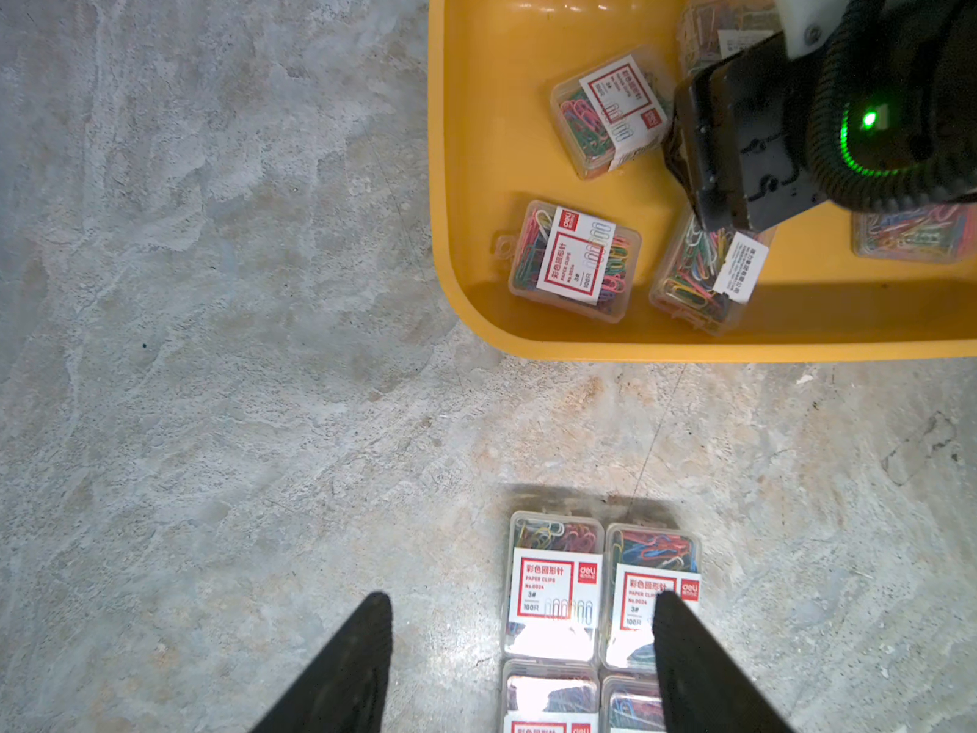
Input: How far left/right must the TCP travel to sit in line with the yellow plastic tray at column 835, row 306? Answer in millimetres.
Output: The arm's lateral step to align the jaws with the yellow plastic tray at column 835, row 306 is 203 millimetres right.
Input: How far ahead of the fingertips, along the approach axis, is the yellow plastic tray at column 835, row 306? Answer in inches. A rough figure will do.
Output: Looking down the gripper's axis, the fingertips are behind the yellow plastic tray at column 835, row 306 by 8 inches.
